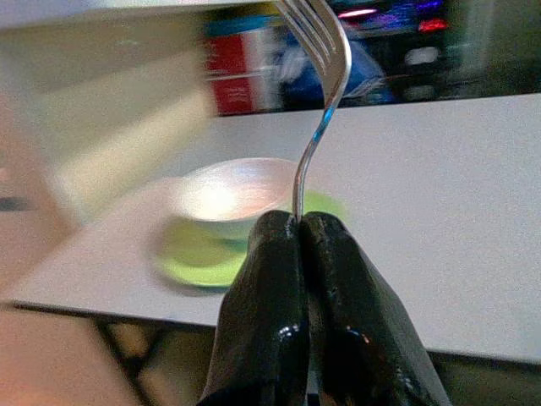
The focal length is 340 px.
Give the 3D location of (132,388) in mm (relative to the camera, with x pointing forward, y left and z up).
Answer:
(539, 217, -295)

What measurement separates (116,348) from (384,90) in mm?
932

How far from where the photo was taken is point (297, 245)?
7.8 cm

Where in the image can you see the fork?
(336, 69)

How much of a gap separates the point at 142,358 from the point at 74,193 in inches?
11.22

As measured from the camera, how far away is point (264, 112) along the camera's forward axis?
95.3 cm

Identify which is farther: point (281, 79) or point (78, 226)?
point (281, 79)

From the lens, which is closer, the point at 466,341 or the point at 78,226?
the point at 466,341

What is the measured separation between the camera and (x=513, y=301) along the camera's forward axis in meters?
0.28

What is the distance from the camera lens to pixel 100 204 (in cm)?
58.1

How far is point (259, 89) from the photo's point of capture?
925 mm

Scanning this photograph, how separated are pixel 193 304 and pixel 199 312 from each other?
0.01 meters

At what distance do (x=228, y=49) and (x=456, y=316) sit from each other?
2.728 feet

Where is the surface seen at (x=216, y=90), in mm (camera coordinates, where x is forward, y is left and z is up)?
(952, 149, 300)

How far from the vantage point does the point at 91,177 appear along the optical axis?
1.863ft

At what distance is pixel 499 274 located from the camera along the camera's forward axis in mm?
304

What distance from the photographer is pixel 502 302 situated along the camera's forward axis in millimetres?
279

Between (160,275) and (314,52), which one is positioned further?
(160,275)
